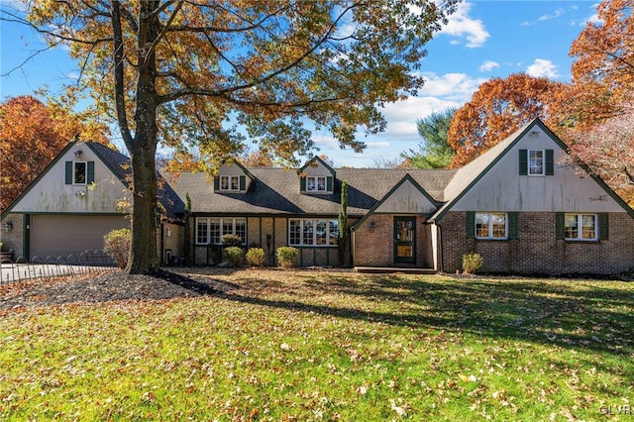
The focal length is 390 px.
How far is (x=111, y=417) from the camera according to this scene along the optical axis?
13.6 ft

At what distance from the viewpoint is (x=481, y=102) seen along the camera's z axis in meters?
32.8

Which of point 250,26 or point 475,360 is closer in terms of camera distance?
point 475,360

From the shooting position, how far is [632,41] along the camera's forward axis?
1716 cm

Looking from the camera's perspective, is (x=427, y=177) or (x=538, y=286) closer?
(x=538, y=286)

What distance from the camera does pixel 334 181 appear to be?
843 inches

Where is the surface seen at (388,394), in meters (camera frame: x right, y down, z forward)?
(0.83, 2.13, 4.57)

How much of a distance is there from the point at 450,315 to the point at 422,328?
1323 millimetres

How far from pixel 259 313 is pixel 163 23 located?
11.0 m

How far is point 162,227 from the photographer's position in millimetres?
18484

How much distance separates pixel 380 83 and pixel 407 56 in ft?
3.64

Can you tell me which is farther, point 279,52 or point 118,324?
point 279,52

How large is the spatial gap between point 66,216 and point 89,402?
18.8m

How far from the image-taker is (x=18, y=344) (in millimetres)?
6098

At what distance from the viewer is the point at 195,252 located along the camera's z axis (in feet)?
64.7

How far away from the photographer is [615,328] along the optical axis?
709cm

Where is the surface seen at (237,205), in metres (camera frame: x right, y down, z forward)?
(-4.04, -0.28, 20.02)

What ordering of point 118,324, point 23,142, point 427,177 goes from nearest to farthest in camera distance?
point 118,324
point 427,177
point 23,142

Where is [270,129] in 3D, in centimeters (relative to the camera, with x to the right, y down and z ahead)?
(-157, -279, 1349)

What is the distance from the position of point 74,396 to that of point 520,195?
16.5 meters

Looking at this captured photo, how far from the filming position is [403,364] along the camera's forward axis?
5.38 meters

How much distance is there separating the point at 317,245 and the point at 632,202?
16.4m

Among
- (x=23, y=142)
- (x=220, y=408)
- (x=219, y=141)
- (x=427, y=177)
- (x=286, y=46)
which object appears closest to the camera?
(x=220, y=408)
